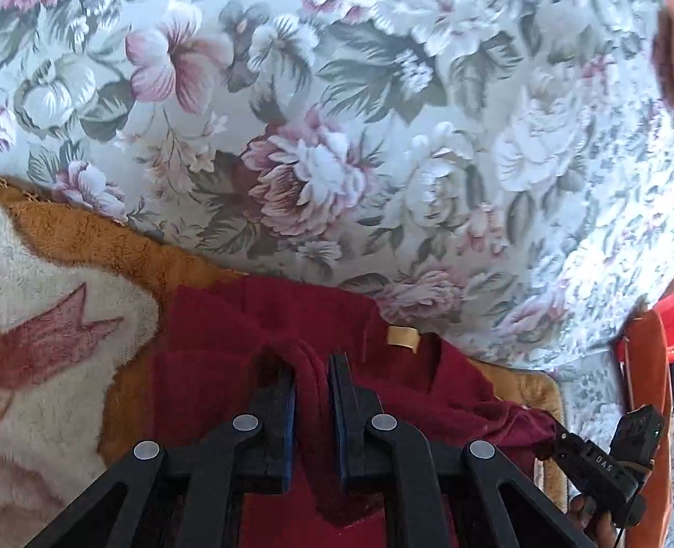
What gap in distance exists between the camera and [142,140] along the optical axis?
15.2cm

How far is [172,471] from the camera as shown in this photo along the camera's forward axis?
5.7 centimetres

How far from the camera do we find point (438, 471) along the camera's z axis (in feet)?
0.207

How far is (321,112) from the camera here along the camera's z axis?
0.171 metres

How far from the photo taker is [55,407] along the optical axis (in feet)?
0.351

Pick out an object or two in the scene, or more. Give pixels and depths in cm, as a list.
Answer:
- tan neck label (403,337): 28.7 cm
- dark red fleece garment (221,341): 14.9 cm
- floral bedsheet (315,102): 16.7 cm

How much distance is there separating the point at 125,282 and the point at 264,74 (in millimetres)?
153

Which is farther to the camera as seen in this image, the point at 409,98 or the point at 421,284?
the point at 421,284

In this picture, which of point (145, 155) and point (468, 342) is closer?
point (145, 155)

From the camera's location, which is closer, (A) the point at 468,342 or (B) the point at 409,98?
(B) the point at 409,98

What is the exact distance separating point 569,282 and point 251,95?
40.6 cm

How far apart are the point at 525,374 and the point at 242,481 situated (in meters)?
0.517

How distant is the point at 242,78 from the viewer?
149 millimetres

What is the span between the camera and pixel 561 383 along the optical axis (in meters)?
0.434

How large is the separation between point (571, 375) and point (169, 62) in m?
0.666

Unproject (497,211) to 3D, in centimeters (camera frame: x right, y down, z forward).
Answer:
(13.6, -5.4, 24.4)

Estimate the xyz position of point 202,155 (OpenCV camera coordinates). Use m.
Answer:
(-0.078, -0.071, 0.167)

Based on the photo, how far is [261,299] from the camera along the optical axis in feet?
0.690
